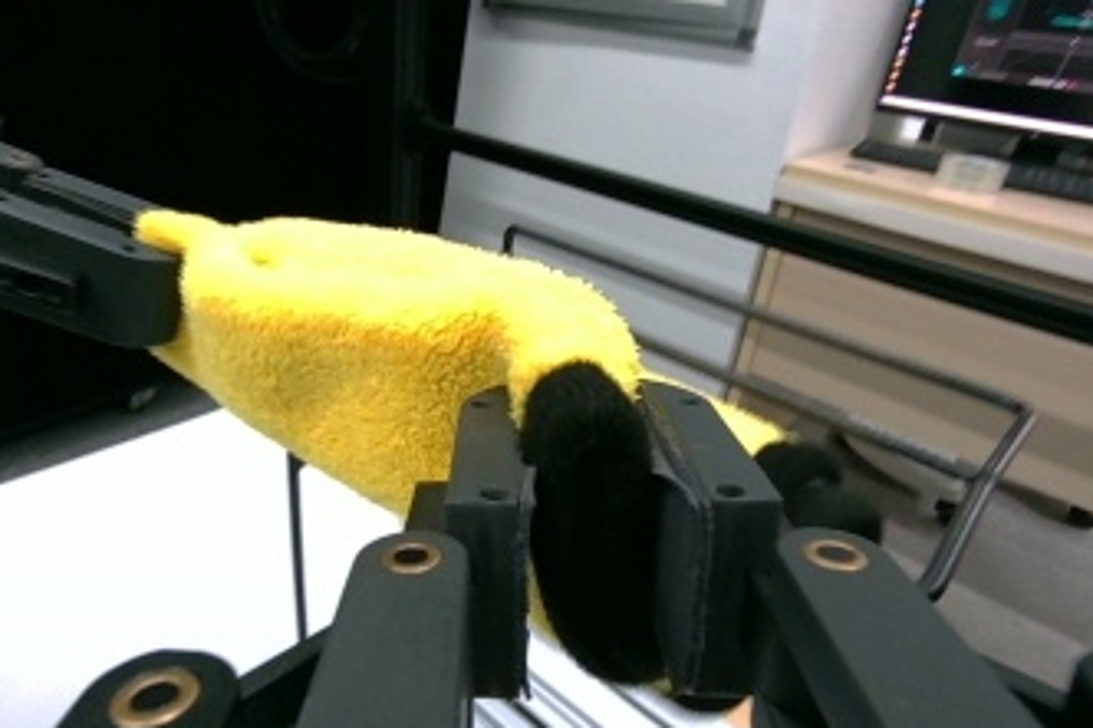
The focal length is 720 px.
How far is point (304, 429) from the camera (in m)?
0.159
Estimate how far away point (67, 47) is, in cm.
115.3
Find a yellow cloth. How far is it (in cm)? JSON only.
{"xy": [353, 321], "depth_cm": 13.1}
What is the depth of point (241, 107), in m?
1.404
